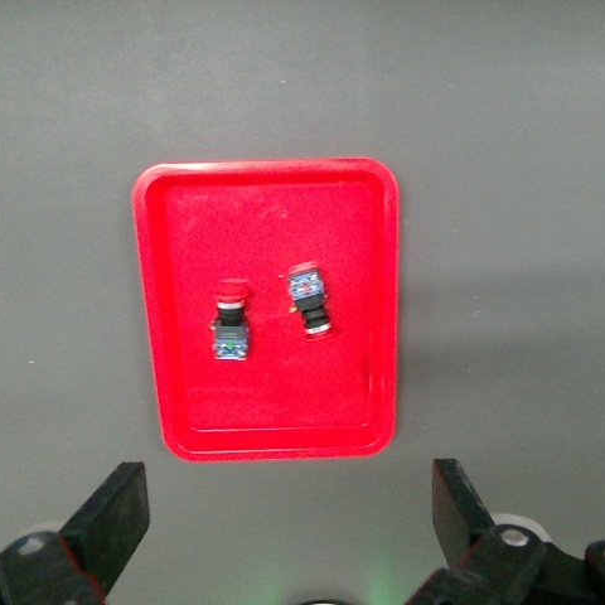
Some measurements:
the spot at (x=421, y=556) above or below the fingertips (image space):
Below
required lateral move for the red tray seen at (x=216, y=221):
Left
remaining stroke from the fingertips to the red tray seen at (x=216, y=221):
36.2 cm
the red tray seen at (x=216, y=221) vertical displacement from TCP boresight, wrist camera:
Up by 12.2 cm
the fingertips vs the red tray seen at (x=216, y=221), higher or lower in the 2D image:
Lower
